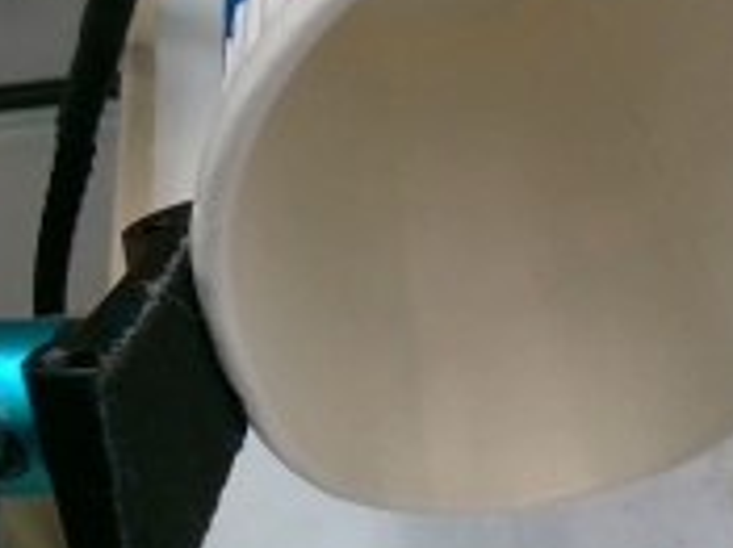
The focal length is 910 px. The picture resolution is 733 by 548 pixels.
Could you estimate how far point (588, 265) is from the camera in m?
0.117

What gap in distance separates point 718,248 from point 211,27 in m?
0.332

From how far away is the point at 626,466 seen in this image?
0.359 feet

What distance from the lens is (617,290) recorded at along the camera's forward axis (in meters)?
0.115

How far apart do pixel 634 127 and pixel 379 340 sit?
4.2 cm

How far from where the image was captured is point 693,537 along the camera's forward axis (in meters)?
0.208

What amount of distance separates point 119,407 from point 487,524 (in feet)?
0.519

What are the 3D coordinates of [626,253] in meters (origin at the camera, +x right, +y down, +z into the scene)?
(0.034, -0.003, 0.115)

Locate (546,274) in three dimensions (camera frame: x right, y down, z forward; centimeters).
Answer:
(2.4, 0.0, 11.8)

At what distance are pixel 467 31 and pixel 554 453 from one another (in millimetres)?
62

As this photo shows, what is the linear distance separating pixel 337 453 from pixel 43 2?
179.5cm

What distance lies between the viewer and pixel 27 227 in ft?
4.137

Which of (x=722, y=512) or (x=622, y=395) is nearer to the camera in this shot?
(x=622, y=395)

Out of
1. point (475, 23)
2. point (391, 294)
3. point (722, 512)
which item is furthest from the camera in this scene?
point (722, 512)

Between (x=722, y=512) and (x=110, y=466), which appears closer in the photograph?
(x=110, y=466)

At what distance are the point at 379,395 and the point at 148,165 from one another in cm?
25.3

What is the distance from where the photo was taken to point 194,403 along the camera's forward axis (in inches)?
3.49

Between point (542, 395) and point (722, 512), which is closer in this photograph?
point (542, 395)

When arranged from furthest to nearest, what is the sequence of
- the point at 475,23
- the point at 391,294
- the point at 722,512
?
1. the point at 722,512
2. the point at 475,23
3. the point at 391,294

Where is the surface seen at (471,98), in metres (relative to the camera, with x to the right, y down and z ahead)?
(0.015, -0.025, 0.128)

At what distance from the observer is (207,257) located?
0.265ft

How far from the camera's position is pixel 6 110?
1477 millimetres

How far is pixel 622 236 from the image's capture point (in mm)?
115
